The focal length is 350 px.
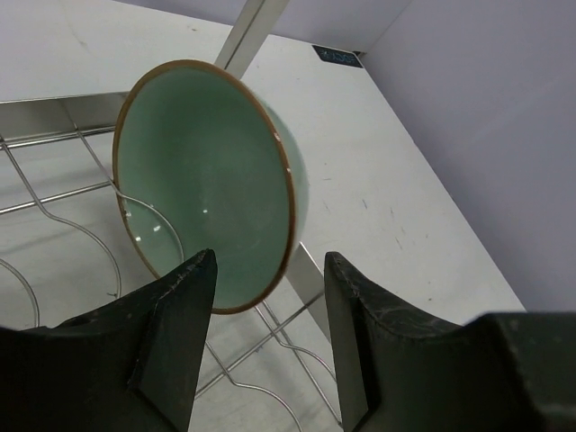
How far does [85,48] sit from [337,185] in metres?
0.273

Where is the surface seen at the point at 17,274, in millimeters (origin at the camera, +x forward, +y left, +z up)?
(195, 147, -31)

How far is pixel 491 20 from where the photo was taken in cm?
49.5

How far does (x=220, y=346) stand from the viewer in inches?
9.40

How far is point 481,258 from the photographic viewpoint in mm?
496

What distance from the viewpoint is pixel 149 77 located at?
16.6cm

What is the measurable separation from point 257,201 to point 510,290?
0.481m

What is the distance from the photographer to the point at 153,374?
7.9 centimetres

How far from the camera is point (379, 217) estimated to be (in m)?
0.411

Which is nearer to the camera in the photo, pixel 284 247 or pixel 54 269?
pixel 284 247

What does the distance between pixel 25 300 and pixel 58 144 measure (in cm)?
11.2

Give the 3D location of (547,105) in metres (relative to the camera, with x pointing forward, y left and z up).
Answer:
(0.466, -0.356, 0.152)

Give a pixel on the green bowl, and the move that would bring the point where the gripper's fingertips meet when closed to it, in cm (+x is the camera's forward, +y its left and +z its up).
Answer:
(207, 180), offset (5.0, 3.6, 3.9)

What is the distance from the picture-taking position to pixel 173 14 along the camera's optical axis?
0.389 metres

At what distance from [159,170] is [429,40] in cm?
53.7

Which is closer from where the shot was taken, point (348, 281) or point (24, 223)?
point (348, 281)

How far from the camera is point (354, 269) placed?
0.117 m

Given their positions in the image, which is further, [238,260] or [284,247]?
[238,260]
